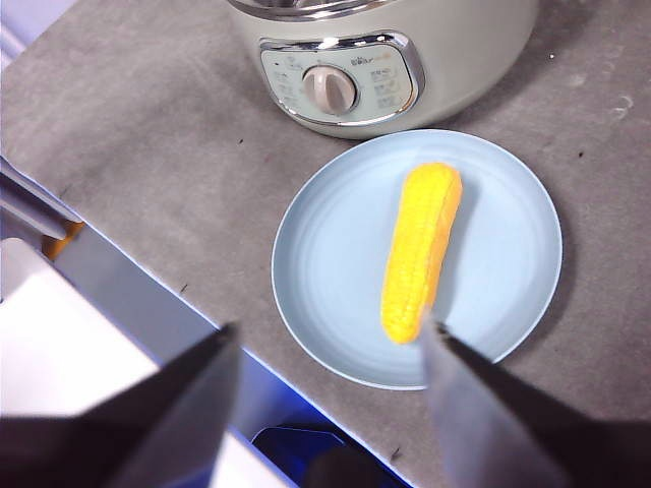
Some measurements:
Q1. If the picture stays fixed, which way must the frame move to put the corn in the centre, left or right? Answer in JSON.
A1. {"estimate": "right"}

Q2. Sliding the corn straight sideways out of the frame, which way is the longer trip, right or left? Answer in JSON.
A2. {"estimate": "left"}

